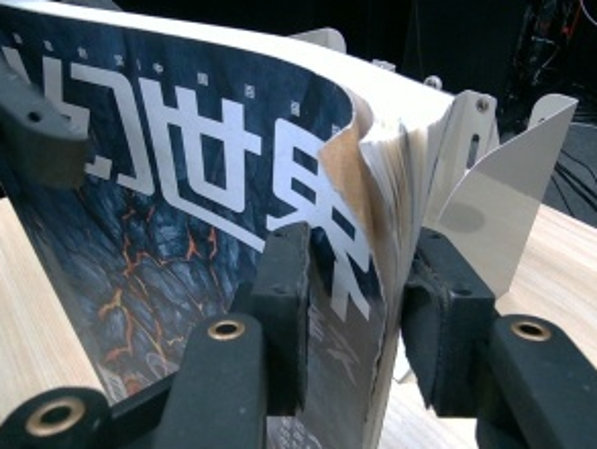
What's the depth to the magazine at (x=170, y=190), in inches? A rough figure will do. Say it as you would aloud.
Five inches.

Work out how far the spot at (x=555, y=19) is from the camera's viewpoint. Measure in inches. A rough figure will do. Say it as you would aloud.
Seventy-two inches.

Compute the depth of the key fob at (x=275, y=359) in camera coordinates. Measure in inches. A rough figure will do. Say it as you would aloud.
Not in view.

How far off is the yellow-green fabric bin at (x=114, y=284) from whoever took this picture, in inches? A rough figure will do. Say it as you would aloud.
No yellow-green fabric bin visible.

depth of the spot at (x=11, y=117)
Measure in inches. A rough figure will do. Say it as you would aloud.
Four inches.

